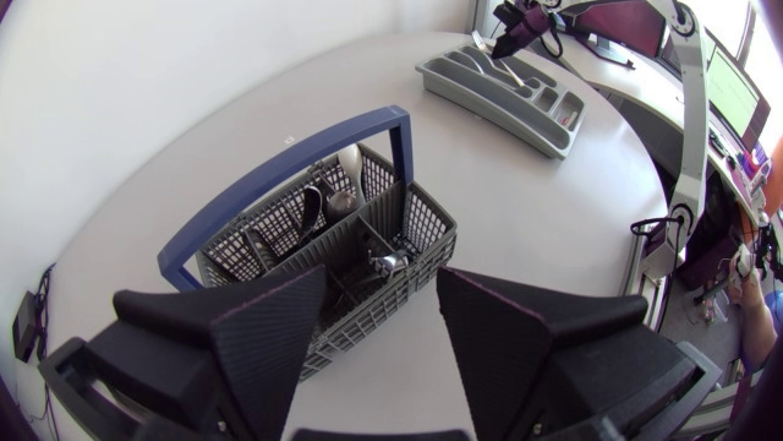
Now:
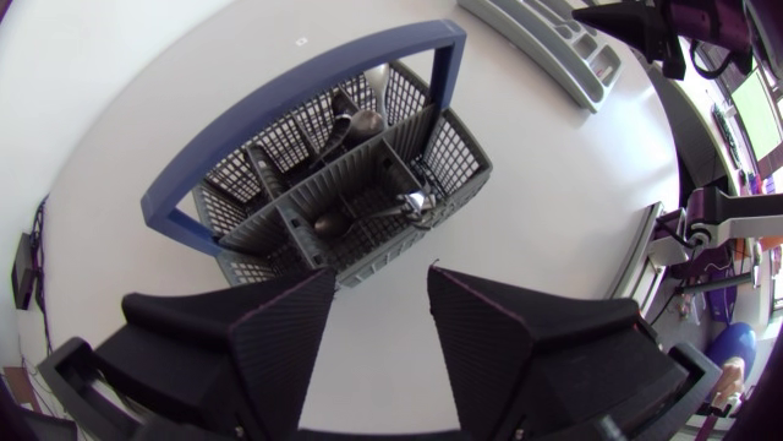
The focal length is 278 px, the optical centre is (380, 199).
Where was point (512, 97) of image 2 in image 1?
[482, 165]
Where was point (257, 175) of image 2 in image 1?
[256, 258]
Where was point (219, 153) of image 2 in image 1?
[222, 220]
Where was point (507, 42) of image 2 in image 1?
[472, 115]
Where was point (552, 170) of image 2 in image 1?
[529, 223]
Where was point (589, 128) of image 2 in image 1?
[562, 175]
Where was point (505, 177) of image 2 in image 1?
[484, 238]
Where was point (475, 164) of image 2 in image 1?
[442, 226]
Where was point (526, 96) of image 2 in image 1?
[495, 161]
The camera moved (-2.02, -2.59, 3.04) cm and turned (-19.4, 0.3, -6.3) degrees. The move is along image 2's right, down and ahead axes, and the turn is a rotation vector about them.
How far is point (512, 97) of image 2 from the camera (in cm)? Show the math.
In image 1: (482, 165)
Lens distortion: too large to triangulate
Depth ~ 37.4 cm
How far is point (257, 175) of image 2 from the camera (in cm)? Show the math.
In image 1: (256, 258)
Lens distortion: too large to triangulate
Depth ~ 22.2 cm
